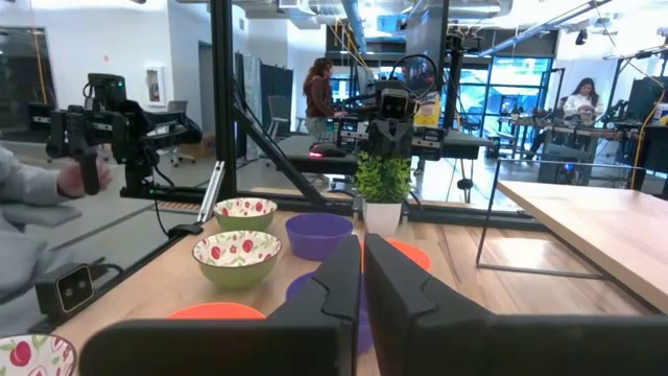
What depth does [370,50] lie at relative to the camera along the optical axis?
4621mm

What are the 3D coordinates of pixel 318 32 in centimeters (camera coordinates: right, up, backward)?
(-18.3, 220.2, -467.8)

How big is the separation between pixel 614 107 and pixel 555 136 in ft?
2.16

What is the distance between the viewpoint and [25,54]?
12.379 feet

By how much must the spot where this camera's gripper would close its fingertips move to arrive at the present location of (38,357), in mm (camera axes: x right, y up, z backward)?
(-260, -122, -176)

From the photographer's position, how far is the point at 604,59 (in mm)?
4219

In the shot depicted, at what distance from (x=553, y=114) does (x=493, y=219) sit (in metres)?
4.49

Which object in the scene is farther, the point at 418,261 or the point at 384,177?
the point at 384,177

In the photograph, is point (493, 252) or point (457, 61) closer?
point (493, 252)

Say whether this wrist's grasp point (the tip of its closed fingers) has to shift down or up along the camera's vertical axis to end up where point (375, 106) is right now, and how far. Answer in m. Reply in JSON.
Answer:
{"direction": "up", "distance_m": 0.179}

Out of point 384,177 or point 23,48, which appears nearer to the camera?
point 384,177

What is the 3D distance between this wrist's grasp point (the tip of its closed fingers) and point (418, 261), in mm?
394

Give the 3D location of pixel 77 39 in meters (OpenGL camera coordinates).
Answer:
(-2.927, 1.757, -3.857)

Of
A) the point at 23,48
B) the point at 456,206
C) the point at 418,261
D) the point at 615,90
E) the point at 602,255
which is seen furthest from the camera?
the point at 615,90

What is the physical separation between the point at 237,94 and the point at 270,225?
1.023ft

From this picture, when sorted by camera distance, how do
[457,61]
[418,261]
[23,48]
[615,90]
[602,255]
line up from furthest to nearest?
[615,90] > [23,48] > [457,61] > [418,261] > [602,255]

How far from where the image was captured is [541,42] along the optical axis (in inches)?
173.41

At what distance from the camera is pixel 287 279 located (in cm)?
49.3

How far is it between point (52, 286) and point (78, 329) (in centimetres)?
5.5

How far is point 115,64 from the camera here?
155.82 inches

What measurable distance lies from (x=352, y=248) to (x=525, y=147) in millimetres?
5190

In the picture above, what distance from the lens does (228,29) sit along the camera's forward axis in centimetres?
72.2

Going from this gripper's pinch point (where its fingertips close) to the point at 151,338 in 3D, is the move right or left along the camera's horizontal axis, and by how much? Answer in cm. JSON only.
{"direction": "left", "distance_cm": 2.9}

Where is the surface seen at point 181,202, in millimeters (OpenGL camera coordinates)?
(-373, -25, -833)

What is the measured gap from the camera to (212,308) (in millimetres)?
345

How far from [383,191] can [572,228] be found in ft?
1.14

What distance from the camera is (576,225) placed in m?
0.33
